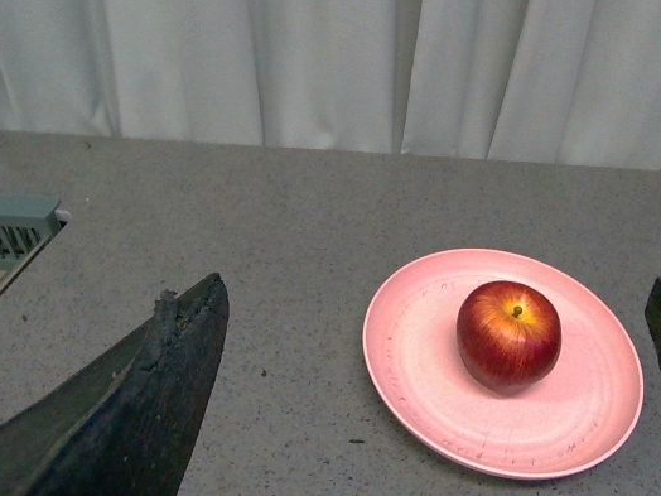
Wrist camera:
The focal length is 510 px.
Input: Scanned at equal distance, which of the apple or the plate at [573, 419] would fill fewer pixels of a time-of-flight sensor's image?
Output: The apple.
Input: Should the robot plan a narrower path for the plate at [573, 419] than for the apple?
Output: No.
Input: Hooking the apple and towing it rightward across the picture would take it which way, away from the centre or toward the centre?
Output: Away from the centre.
